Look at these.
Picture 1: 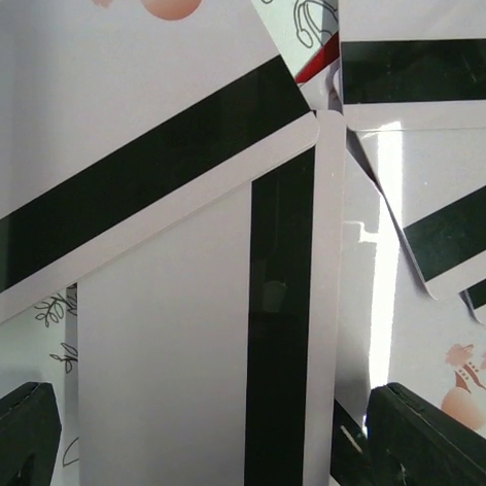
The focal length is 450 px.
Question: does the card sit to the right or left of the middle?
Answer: Left.

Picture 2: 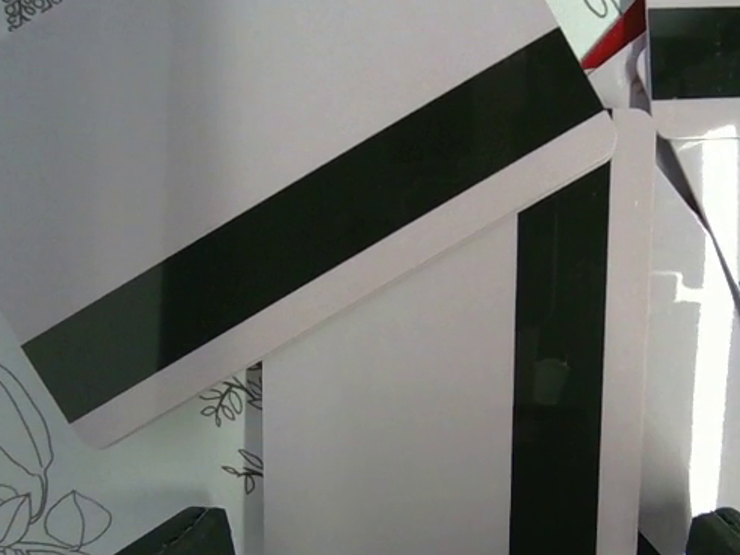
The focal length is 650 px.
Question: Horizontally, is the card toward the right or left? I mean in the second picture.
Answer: Left.

